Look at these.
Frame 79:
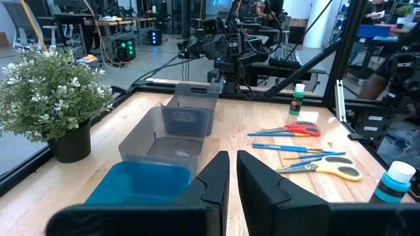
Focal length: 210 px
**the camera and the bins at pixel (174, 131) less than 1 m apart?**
Yep

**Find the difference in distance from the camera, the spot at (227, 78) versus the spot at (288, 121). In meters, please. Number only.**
0.126

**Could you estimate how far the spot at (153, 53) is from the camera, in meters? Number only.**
4.723

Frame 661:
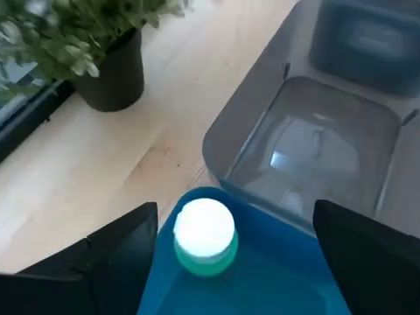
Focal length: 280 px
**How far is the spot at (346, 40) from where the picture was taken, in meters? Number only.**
0.255

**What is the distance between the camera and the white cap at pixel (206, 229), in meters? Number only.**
0.123

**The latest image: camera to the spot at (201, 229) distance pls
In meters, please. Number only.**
0.123

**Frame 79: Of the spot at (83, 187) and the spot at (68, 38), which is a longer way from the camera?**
spot at (68, 38)

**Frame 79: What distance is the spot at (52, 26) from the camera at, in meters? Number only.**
3.416

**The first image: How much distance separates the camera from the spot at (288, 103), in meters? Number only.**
0.783

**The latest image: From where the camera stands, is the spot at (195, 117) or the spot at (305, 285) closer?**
spot at (305, 285)

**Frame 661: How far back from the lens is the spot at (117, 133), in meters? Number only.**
0.274

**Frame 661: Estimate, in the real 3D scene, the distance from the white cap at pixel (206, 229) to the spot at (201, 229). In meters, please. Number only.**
0.002

